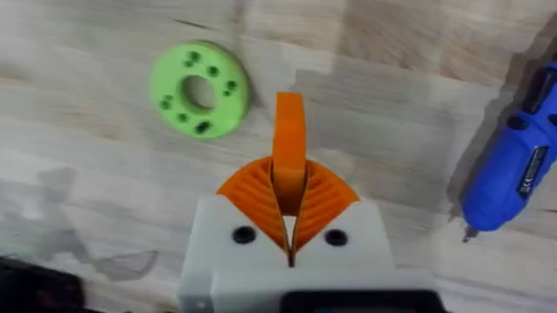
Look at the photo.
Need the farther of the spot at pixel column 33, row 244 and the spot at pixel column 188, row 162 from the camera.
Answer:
the spot at pixel column 33, row 244
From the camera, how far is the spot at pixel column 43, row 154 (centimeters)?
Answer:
approximately 37.0 centimetres
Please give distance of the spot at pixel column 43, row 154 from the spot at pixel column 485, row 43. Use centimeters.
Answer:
approximately 46.6 centimetres
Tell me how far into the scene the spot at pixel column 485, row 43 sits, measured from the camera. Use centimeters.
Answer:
approximately 25.8 centimetres
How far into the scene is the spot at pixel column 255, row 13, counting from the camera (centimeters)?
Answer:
approximately 26.8 centimetres
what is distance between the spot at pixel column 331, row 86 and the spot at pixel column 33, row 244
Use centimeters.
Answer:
approximately 46.6 centimetres
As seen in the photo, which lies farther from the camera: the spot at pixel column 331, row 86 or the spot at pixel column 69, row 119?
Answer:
the spot at pixel column 69, row 119
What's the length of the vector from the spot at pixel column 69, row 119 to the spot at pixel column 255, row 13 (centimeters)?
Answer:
approximately 23.5 centimetres
